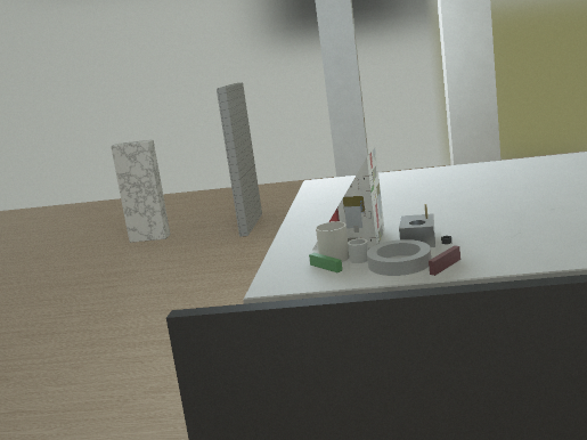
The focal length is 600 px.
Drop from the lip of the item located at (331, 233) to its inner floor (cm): 6 cm
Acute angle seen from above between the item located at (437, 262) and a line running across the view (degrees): 43 degrees
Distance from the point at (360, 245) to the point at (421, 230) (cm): 12 cm
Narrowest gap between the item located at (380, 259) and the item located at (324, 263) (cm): 4 cm
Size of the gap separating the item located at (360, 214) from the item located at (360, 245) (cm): 4 cm
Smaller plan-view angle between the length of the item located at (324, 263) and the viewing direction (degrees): 36 degrees
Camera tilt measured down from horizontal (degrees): 16 degrees
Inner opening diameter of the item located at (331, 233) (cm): 5 cm
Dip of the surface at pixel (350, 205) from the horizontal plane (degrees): 90 degrees
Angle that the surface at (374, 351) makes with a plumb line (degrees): 0 degrees
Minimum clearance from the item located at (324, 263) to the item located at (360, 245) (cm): 3 cm
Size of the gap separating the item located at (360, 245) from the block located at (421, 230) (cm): 7 cm
